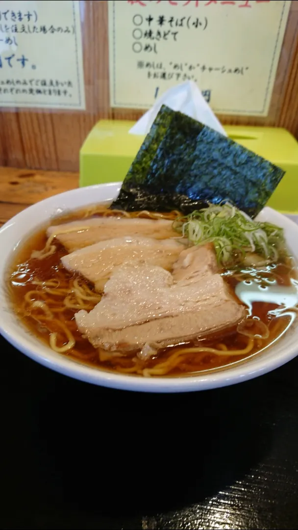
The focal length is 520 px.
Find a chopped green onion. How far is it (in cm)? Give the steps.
Location: (232, 234)
Opposite edges: (176, 219), (285, 248)
Apparent size = sqrt((285 - 176)**2 + (248 - 219)**2) = 113 px
Real size ~ 8.0 cm
Distance from the camera = focal length * real size / apparent size = 520 * 8.0 / 113 = 36.8 cm
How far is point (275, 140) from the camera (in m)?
0.440
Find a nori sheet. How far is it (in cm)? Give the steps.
Location: (194, 170)
Opposite edges: (131, 165), (282, 176)
Apparent size = sqrt((282 - 131)**2 + (176 - 165)**2) = 151 px
Real size ~ 11.6 cm
Distance from the camera = focal length * real size / apparent size = 520 * 11.6 / 151 = 39.9 cm
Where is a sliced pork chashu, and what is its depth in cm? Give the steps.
Location: (160, 306)
Opposite edges: (75, 319), (233, 297)
Apparent size = sqrt((233 - 75)**2 + (319 - 297)**2) = 160 px
Real size ~ 9.5 cm
Distance from the camera = focal length * real size / apparent size = 520 * 9.5 / 160 = 30.9 cm
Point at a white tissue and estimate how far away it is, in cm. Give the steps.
Location: (183, 104)
Opposite edges: (133, 125), (209, 105)
Apparent size = sqrt((209 - 133)**2 + (125 - 105)**2) = 79 px
Real size ~ 6.5 cm
Distance from the camera = focal length * real size / apparent size = 520 * 6.5 / 79 = 42.8 cm
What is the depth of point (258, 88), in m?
0.441
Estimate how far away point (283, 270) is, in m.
0.358
